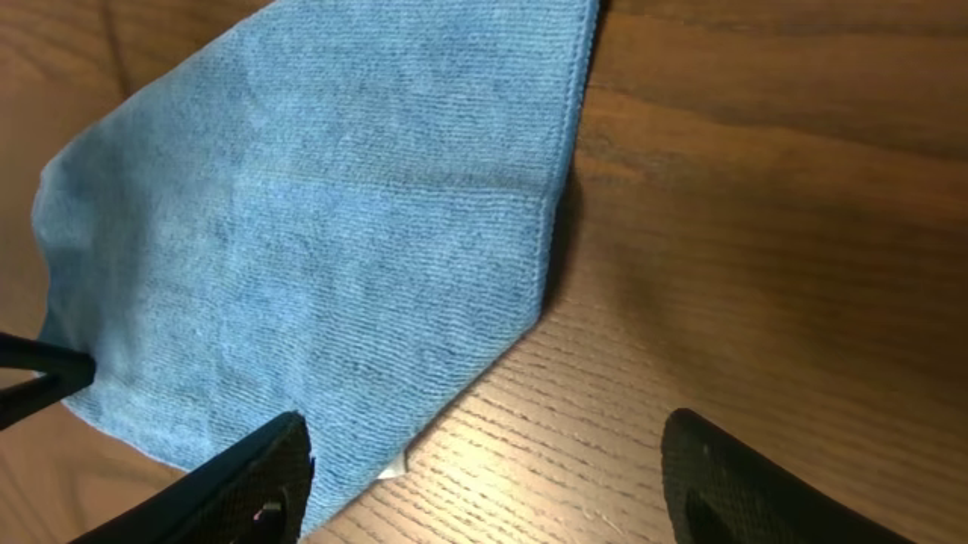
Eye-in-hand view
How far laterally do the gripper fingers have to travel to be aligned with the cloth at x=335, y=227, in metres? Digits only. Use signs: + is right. -0.057
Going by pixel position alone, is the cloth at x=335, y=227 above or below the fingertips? above
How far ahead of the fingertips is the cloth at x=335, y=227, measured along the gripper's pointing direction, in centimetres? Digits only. 10.9
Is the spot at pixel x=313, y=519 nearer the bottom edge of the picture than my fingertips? yes
